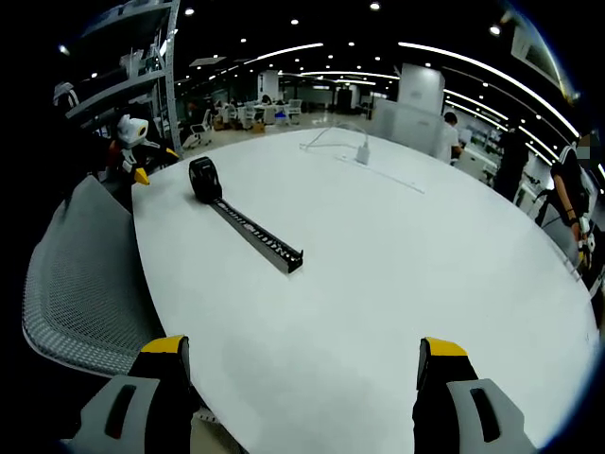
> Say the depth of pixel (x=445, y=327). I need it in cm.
16.9
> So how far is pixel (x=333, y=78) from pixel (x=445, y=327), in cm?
659.5
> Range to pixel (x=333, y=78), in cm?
449.4
